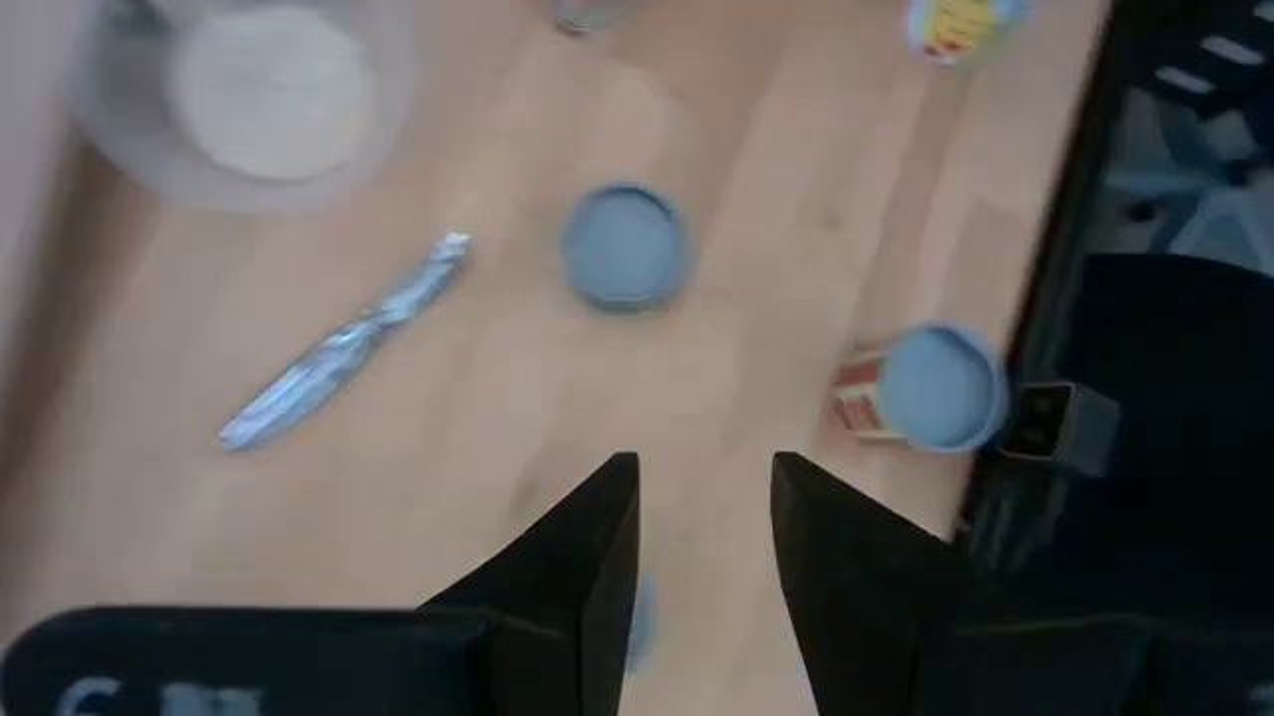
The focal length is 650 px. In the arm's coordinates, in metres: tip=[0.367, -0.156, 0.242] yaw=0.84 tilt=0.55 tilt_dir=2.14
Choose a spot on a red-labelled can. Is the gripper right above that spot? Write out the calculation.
Red-labelled can: pixel (938, 384)
Going straight down, the gripper lands at: (589, 481)
Gap right in the picture ≈ 0.168 m
Gap up in the picture ≈ 0.046 m
Picture right, in the arm's axes = (cos(yaw), sin(yaw)) = (cos(0.84), sin(0.84)) = (0.667, 0.745)
Picture up, in the arm's axes = (-sin(yaw), cos(yaw)) = (-0.745, 0.667)
Move = gap right × picture right + gap up × picture up = 0.168 × (0.667, 0.745) + 0.046 × (-0.745, 0.667) = (0.078, 0.156) m
New position = tip + move = (0.367, -0.156) + (0.078, 0.156) = (0.445, 0.000) m
Distance to move = √(0.078² + 0.156²) = 0.174 m
Lined up (within 0.02 m)? 0.174 ≥ 0.02, so no
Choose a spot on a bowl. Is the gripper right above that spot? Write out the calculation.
Bowl: pixel (269, 90)
Going straight down, the gripper lands at: (589, 481)
Gap right in the picture ≈ -0.175 m
Gap up in the picture ≈ 0.206 m
Picture right, in the arm's axes = (cos(yaw), sin(yaw)) = (cos(0.84), sin(0.84)) = (0.667, 0.745)
Picture up, in the arm's axes = (-sin(yaw), cos(yaw)) = (-0.745, 0.667)
Move = gap right × picture right + gap up × picture up = -0.175 × (0.667, 0.745) + 0.206 × (-0.745, 0.667) = (-0.270, 0.007) m
New position = tip + move = (0.367, -0.156) + (-0.270, 0.007) = (0.097, -0.149) m
Distance to move = √((-0.270)² + 0.007²) = 0.270 m
Lined up (within 0.02 m)? 0.270 ≥ 0.02, so no
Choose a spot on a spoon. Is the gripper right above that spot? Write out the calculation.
Spoon: pixel (351, 368)
Going straight down, the gripper lands at: (589, 481)
Gap right in the picture ≈ -0.126 m
Gap up in the picture ≈ 0.059 m
Picture right, in the arm's axes = (cos(yaw), sin(yaw)) = (cos(0.84), sin(0.84)) = (0.667, 0.745)
Picture up, in the arm's axes = (-sin(yaw), cos(yaw)) = (-0.745, 0.667)
Move = gap right × picture right + gap up × picture up = -0.126 × (0.667, 0.745) + 0.059 × (-0.745, 0.667) = (-0.128, -0.055) m
New position = tip + move = (0.367, -0.156) + (-0.128, -0.055) = (0.239, -0.211) m
Distance to move = √((-0.128)² + (-0.055)²) = 0.139 m
Lined up (within 0.02 m)? 0.139 ≥ 0.02, so no
